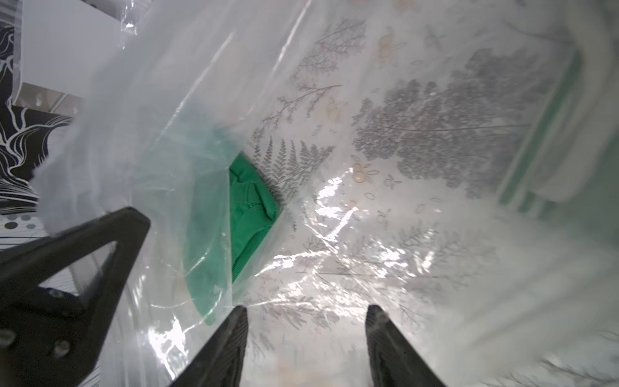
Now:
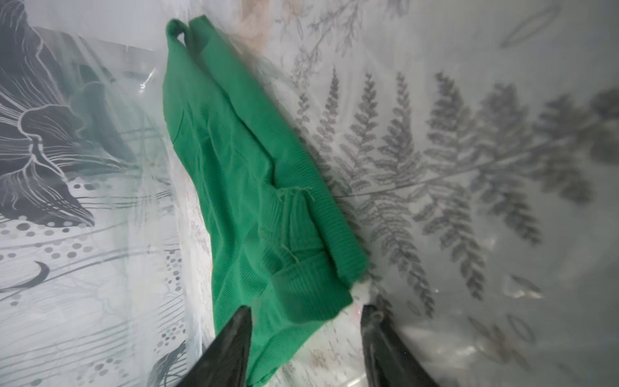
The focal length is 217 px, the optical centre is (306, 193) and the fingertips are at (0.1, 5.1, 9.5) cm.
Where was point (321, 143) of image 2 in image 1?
[264, 168]
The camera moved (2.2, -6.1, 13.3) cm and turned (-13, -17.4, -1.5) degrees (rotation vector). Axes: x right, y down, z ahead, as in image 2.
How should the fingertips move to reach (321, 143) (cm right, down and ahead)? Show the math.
Match in image 1: (264, 168)
Lens distortion: small
Corrected for the turn = (264, 168) rotated by (13, 17.4, 1.5) degrees = (332, 116)
Disparity in y = 116 − 143 = -27 px
Pixels from centre = 116 − 193 = -77 px
Depth = (focal length × move down − pixels from centre × move ahead) ÷ disparity = (217 × (-6.1) − (-77) × 13.3) ÷ (-27) = (-1323.7 − (-1024.1)) ÷ (-27) = -299.6 ÷ (-27) = 11.1 cm
Right of the camera ≈ 0.8 cm
Down from the camera ≈ -2.4 cm
From the fingertips = (right, down, depth) − fingertips = (0.8, -2.4, 11.1) − (0.1, 5.1, 9.5) = (0.7, -7.5, 1.6) cm
Between the fingers? no
